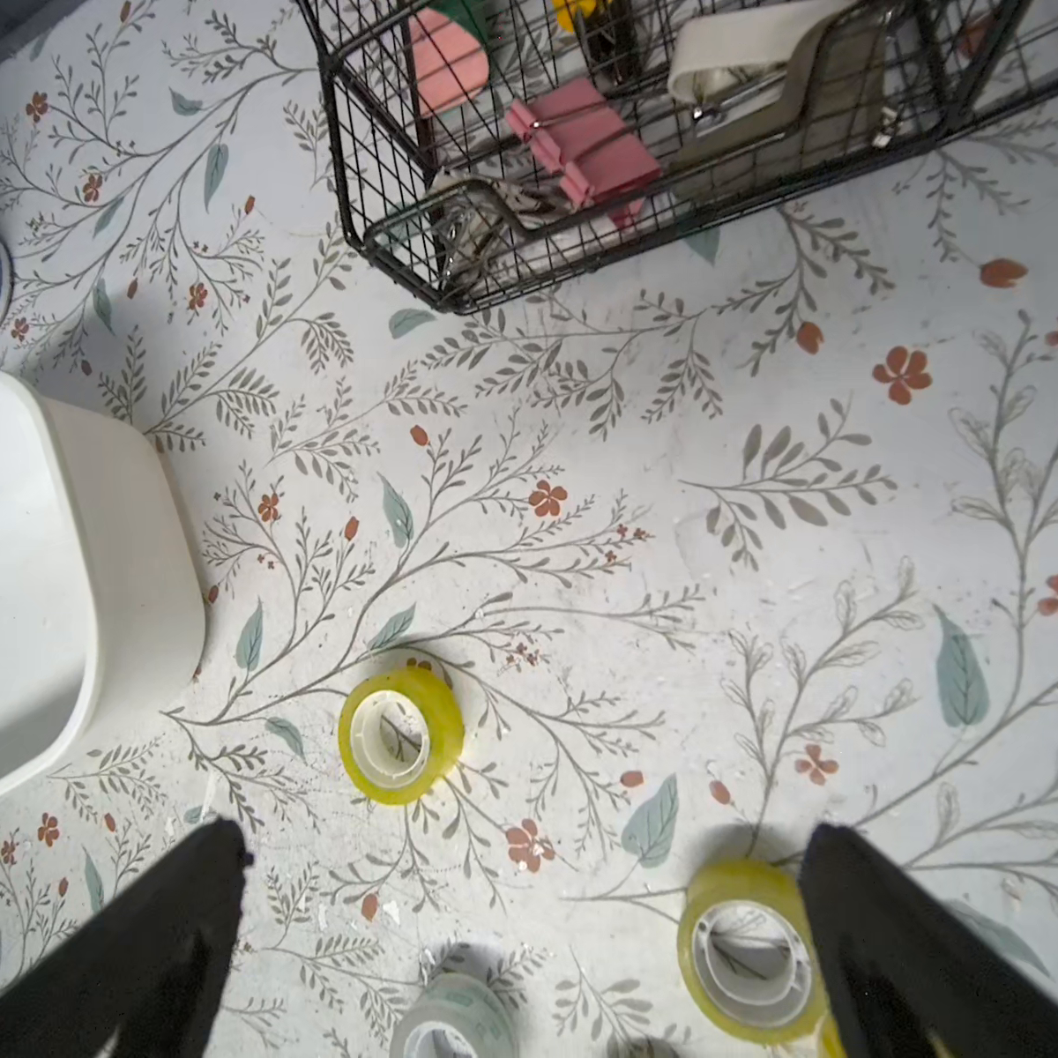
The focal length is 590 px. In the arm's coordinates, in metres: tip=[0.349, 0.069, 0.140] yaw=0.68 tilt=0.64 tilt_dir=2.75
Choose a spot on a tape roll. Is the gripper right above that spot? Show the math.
Tape roll: pixel (399, 721)
Spot straight below the gripper: (655, 698)
Error right in the image ≈ -0.109 m
Error up in the image ≈ -0.017 m
Image right, in the arm's axes = (cos(yaw), sin(yaw)) = (cos(0.68), sin(0.68)) = (0.778, 0.629)
Image up, in the arm's axes = (-sin(yaw), cos(yaw)) = (-0.629, 0.778)
Move = error right * image right + error up * image up = -0.109 * (0.778, 0.629) + (-0.017) * (-0.629, 0.778) = (-0.074, -0.082) m
Target = tip + move = (0.349, 0.069) + (-0.074, -0.082) = (0.275, -0.013) m
Distance to move = sqrt((-0.074)^2 + (-0.082)^2) = 0.110 m
Lined up (within 0.02 m)? 0.110 >= 0.02, so no
